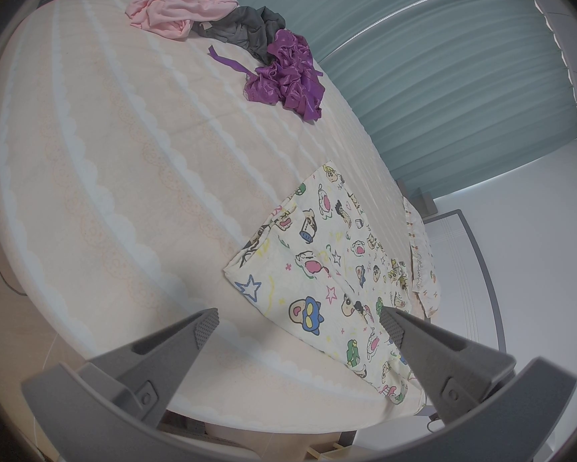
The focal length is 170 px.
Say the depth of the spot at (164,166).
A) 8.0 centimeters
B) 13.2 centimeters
B) 13.2 centimeters
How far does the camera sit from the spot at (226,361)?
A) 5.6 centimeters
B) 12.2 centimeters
B) 12.2 centimeters
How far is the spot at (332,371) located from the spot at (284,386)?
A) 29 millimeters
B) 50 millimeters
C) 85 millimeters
C) 85 millimeters
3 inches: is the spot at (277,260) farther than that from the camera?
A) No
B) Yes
B) Yes
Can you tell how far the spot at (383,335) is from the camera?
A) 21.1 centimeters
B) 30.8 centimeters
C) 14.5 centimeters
B) 30.8 centimeters
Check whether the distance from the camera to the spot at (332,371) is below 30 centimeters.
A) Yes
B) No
A) Yes
